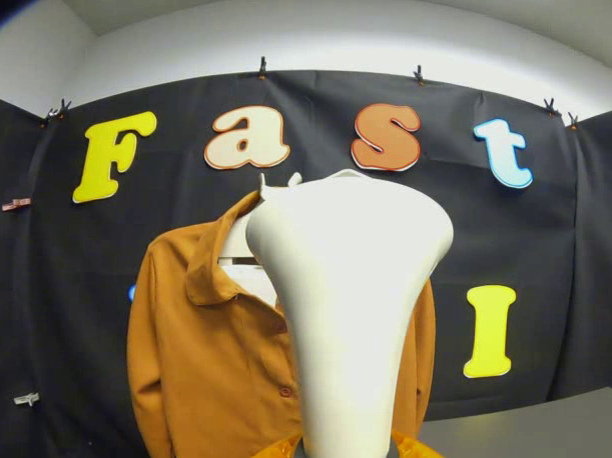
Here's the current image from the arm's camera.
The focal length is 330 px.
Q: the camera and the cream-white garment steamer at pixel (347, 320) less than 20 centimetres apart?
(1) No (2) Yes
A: (2)
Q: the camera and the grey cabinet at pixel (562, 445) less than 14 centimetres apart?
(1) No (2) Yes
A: (1)
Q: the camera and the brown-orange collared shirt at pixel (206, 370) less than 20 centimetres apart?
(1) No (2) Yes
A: (1)
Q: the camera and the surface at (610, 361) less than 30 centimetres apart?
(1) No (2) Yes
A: (1)
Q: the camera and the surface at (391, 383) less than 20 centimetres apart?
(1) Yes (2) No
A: (1)
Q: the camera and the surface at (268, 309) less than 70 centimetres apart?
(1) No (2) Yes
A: (2)
